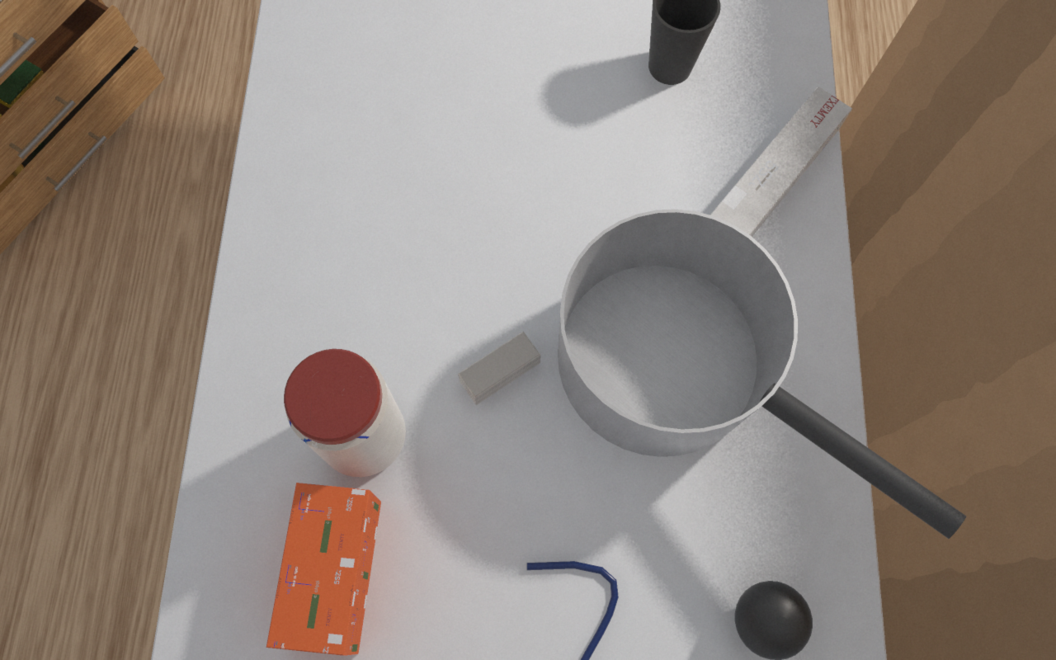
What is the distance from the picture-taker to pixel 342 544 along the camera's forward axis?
0.723 meters

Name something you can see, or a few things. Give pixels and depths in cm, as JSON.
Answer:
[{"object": "pot", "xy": [696, 347], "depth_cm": 85.1}, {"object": "cup", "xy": [676, 44], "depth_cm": 87.6}]

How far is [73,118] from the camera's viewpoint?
167.2cm

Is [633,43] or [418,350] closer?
[418,350]

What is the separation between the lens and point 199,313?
1.660 metres

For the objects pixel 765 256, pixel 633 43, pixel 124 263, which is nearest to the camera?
pixel 765 256

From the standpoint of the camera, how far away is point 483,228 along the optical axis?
0.894m

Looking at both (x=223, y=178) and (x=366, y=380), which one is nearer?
(x=366, y=380)

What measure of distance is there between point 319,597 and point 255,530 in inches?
4.71

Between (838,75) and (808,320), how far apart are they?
1176mm

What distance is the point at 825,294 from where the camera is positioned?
0.875 m

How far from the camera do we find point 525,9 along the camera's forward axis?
98.3 centimetres

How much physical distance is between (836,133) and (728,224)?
0.250m

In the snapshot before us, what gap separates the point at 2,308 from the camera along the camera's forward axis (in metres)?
1.659

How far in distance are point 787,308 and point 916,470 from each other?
72.2 cm

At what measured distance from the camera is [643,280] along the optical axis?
0.873 metres

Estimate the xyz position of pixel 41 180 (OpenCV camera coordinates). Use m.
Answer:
(-0.921, -0.284, 1.674)

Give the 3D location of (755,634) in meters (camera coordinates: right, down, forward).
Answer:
(0.185, 0.248, 0.720)
